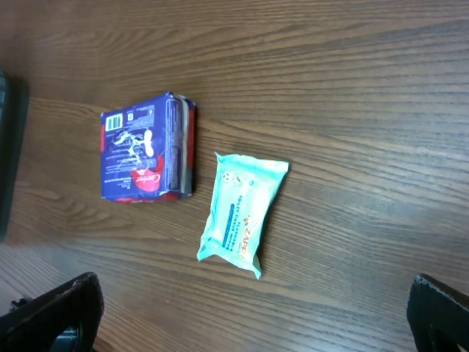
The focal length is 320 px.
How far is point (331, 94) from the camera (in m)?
0.334
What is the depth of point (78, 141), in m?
0.530
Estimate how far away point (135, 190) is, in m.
0.380
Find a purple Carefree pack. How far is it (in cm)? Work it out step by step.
Position in the image: (149, 128)
Edge pixels: (148, 101), (148, 200)
Size in the image = 200 - 101 = 99 px
Actual size ≈ 12.0 cm
Depth = focal length * actual size / size in the image = 320 * 12.0 / 99 = 38.8 cm
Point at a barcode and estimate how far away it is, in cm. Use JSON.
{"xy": [113, 120], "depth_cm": 40.8}
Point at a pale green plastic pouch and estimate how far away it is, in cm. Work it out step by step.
Position in the image: (248, 179)
Edge pixels: (232, 263), (252, 157)
Size in the image = sqrt((252 - 232)^2 + (263 - 157)^2) = 108 px
Actual size ≈ 11.9 cm
Depth = focal length * actual size / size in the image = 320 * 11.9 / 108 = 35.3 cm
